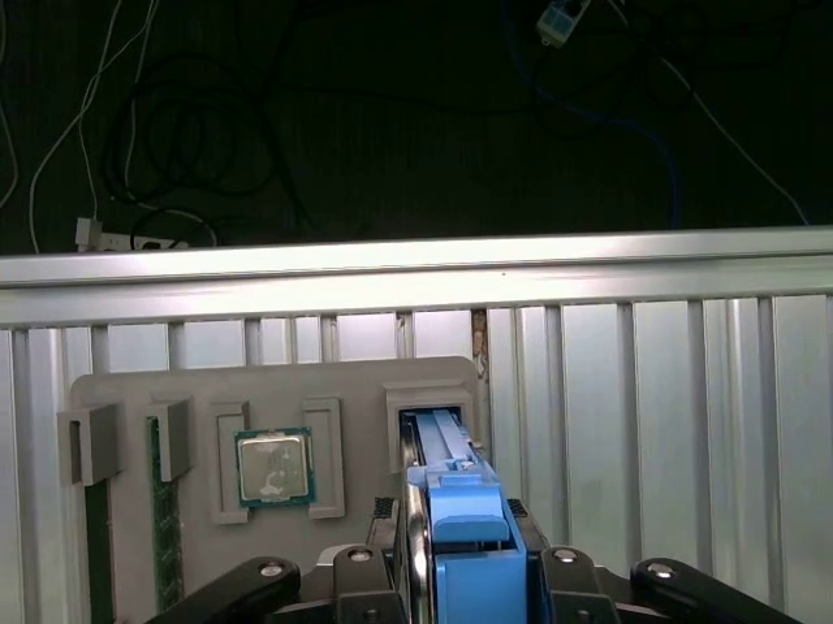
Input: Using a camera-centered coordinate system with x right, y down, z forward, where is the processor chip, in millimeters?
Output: [-69, 68, 250]
